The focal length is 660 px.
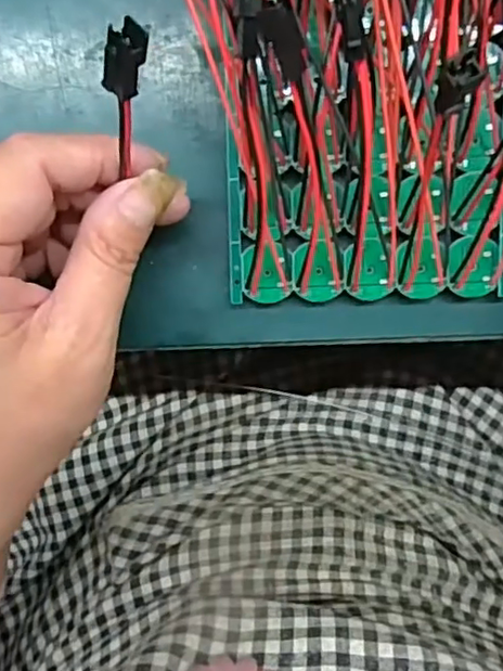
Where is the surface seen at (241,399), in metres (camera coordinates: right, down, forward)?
(-0.007, 0.038, 0.382)

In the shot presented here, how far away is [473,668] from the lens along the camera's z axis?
224mm

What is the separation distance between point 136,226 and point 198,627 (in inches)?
5.79

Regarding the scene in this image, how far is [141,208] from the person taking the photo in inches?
7.66

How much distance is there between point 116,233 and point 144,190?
15 mm

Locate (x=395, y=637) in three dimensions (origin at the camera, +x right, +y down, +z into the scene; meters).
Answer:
(0.051, 0.108, 0.234)

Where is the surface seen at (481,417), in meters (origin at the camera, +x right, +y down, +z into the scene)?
(0.132, 0.048, 0.383)

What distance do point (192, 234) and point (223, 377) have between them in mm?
138

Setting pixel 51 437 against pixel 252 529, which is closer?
pixel 51 437

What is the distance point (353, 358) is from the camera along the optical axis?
1.298 feet

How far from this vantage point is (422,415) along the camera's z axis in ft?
1.242

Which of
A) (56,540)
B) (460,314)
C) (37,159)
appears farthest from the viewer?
(56,540)

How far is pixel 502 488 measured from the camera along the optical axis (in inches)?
14.64

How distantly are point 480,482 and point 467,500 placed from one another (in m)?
0.012

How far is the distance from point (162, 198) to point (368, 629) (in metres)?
0.167

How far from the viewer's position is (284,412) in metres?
0.374

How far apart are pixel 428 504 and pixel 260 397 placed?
11.1 cm

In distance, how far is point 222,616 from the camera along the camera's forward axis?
24.5cm

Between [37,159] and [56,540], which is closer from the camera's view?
[37,159]

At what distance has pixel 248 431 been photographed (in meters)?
0.370

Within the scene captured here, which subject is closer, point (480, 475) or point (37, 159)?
point (37, 159)

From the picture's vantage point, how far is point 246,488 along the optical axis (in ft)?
1.096

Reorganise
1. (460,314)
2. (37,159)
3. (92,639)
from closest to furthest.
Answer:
(37,159), (460,314), (92,639)
